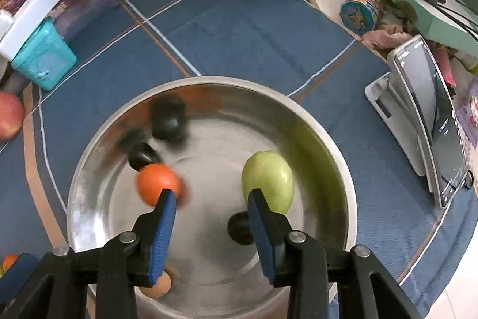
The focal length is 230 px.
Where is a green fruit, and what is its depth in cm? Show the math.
Location: (266, 171)
Endpoints: (242, 171), (294, 188)
Size in the image = √((294 - 242)² + (188 - 171)²) = 55 px
Actual size ≈ 3.9 cm
Distance = focal length · actual size / size in the image = 230 · 3.9 / 55 = 16.3 cm
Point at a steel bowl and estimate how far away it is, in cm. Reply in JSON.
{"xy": [220, 311], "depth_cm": 14.7}
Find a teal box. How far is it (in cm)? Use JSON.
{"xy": [45, 58], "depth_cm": 23.7}
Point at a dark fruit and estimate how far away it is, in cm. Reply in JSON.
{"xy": [238, 225], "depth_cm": 15.7}
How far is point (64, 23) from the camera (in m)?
0.28
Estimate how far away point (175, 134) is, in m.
0.20
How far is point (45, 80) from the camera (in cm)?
25.7
